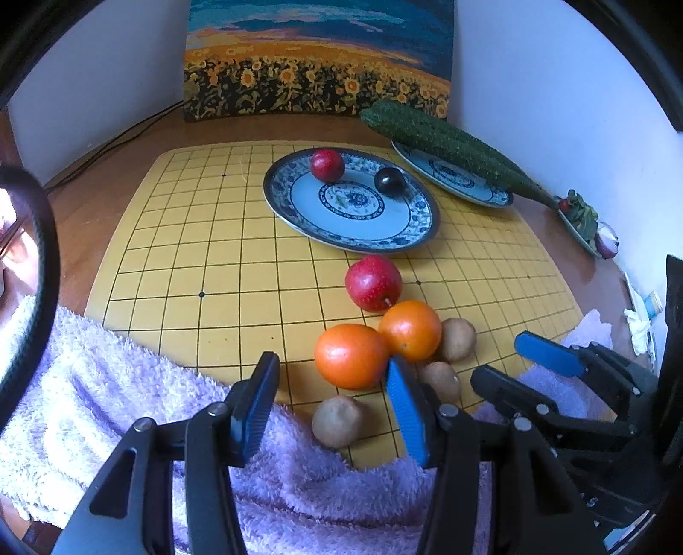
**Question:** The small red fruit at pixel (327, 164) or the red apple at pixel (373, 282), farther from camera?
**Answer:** small red fruit

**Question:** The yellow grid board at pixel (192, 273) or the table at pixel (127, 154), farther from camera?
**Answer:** table

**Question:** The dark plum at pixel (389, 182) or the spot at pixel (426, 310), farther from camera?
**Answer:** dark plum at pixel (389, 182)

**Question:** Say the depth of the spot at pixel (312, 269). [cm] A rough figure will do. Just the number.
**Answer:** 17

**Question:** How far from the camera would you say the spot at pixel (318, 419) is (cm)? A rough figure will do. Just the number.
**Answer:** 10

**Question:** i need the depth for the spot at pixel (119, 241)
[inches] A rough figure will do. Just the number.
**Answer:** 6

